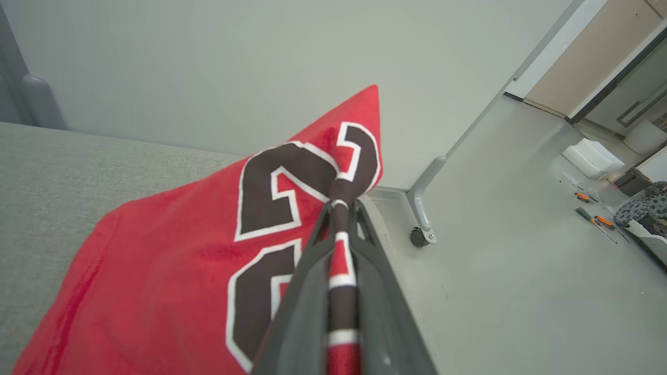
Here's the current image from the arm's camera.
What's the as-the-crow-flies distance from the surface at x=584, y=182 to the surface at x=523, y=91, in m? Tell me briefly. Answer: Best guess: 1.56 metres.
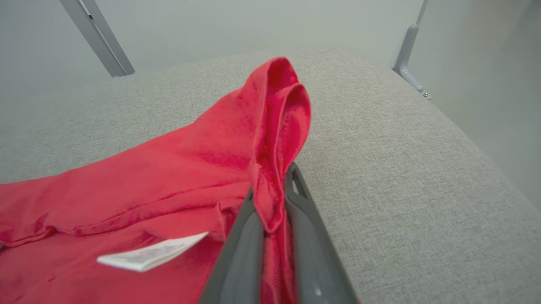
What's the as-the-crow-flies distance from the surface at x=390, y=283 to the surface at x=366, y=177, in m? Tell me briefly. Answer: Best guess: 0.08 metres.
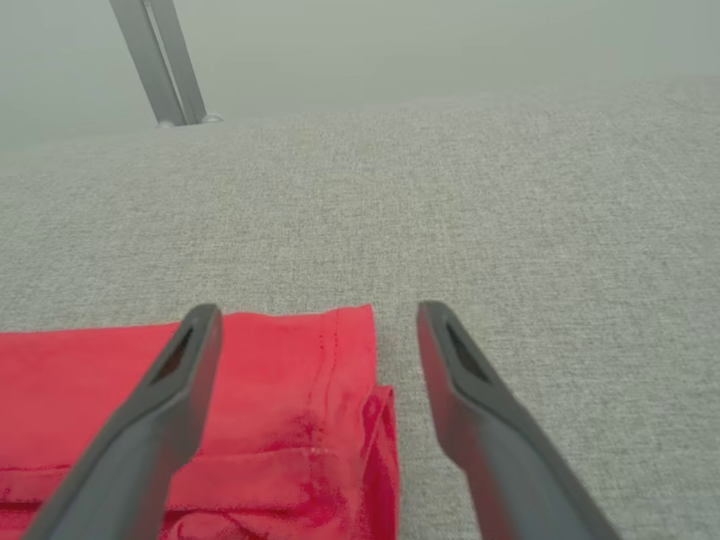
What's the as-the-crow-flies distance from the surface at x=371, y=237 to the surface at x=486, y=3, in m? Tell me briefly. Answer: Best guess: 0.51 metres.
